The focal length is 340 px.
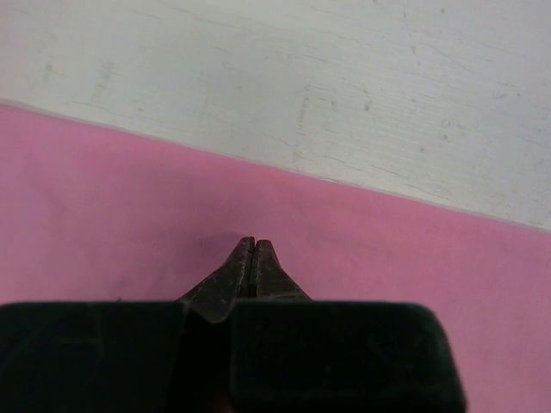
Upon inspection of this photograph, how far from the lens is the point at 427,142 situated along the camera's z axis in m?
0.174

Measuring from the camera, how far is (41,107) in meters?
0.178

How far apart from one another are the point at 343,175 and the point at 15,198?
0.564 ft

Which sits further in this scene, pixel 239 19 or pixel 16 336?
pixel 239 19

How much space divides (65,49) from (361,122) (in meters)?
0.163

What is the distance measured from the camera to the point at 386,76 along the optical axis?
0.578 feet

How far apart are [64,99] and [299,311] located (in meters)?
0.196

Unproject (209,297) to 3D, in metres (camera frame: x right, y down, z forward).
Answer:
(-0.015, 0.022, 0.083)

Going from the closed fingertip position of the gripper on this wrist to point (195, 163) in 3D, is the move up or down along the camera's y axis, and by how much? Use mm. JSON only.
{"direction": "up", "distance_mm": 40}

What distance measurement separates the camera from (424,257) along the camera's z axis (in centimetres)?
17.0

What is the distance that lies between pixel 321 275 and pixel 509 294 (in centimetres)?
9.5

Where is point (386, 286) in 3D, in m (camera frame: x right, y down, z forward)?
(0.059, 0.039, 0.169)

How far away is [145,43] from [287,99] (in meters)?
0.082

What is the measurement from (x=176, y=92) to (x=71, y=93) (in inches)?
2.21

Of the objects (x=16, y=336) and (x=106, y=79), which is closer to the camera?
(x=16, y=336)

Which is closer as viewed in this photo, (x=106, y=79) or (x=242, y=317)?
(x=242, y=317)

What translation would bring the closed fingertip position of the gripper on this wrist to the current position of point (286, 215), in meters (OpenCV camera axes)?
(0.014, -0.014, 0.023)

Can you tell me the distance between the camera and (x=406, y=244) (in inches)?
6.71

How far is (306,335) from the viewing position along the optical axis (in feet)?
0.107

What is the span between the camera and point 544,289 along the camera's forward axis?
16.7 centimetres

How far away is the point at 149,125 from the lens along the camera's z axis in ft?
0.580

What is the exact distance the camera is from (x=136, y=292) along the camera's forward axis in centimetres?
17.1

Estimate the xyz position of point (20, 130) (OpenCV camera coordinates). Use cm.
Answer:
(-13.2, -4.2, 17.8)

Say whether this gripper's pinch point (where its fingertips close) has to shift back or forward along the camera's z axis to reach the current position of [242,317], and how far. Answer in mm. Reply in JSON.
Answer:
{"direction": "back", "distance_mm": 111}

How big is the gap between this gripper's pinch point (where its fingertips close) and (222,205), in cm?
3.6
